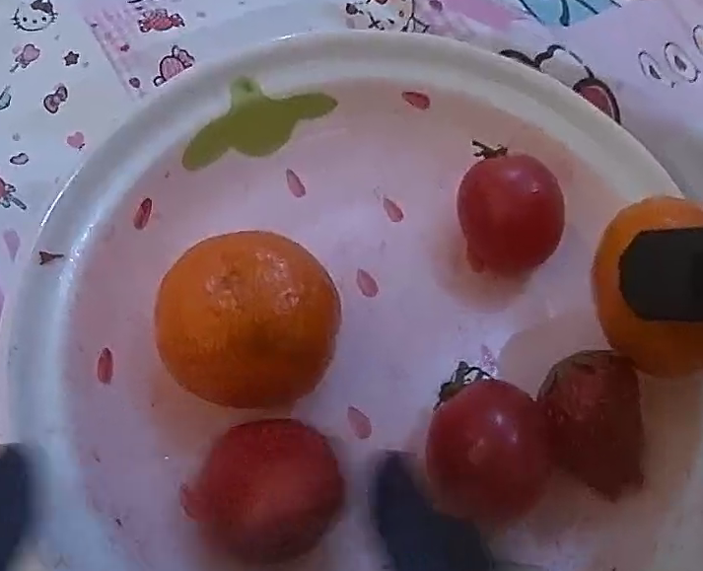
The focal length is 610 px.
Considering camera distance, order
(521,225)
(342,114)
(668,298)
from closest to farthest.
(668,298), (521,225), (342,114)

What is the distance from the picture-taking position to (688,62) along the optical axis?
0.209 metres

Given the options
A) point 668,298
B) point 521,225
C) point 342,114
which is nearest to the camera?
point 668,298

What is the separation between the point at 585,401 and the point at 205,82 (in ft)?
0.449

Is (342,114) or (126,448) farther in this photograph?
(342,114)

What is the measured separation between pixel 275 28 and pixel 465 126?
2.76 inches

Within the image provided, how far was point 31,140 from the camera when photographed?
0.163 metres

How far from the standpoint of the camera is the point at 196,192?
0.169 meters

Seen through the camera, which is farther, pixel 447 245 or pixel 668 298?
pixel 447 245

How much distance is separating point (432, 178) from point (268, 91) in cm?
5.7

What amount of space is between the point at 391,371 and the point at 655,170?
0.346 feet

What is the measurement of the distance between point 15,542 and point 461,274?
0.136m

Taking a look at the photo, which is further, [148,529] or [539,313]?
[539,313]

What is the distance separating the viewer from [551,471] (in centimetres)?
14.7

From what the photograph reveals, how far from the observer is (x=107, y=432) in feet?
0.440

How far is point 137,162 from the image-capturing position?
16.0cm

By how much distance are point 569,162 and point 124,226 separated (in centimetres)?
13.8

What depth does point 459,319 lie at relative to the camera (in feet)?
0.561

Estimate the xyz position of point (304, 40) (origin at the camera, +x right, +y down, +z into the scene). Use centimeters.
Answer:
(-1.2, -7.7, 18.2)

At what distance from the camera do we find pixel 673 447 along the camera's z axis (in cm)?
14.7

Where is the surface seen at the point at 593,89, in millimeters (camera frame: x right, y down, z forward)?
(85, -65, 188)

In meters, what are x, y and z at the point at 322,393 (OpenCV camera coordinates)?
(-0.007, 0.028, 0.156)

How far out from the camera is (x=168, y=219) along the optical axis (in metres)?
0.164
